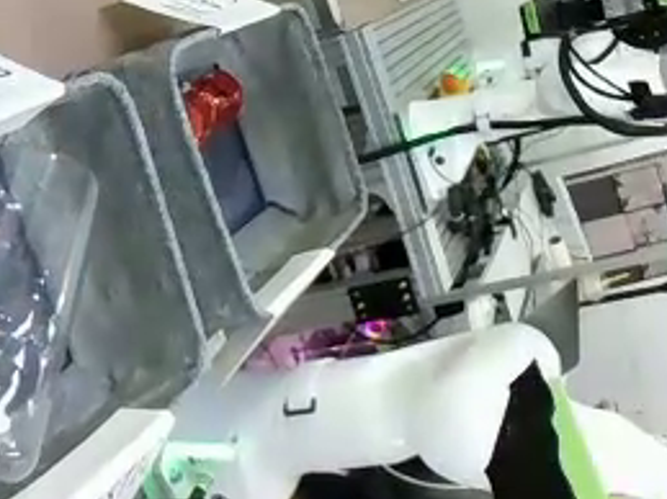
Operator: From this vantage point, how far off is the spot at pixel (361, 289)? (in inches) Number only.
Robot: 88.4
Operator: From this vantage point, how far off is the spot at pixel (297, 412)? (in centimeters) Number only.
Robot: 91.1
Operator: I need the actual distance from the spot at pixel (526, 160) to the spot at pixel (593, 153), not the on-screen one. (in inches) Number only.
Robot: 7.9
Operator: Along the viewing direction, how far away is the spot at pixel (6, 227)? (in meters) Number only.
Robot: 0.582
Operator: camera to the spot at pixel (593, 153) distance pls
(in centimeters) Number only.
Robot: 266.2
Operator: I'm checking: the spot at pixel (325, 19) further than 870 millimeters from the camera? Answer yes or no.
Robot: Yes
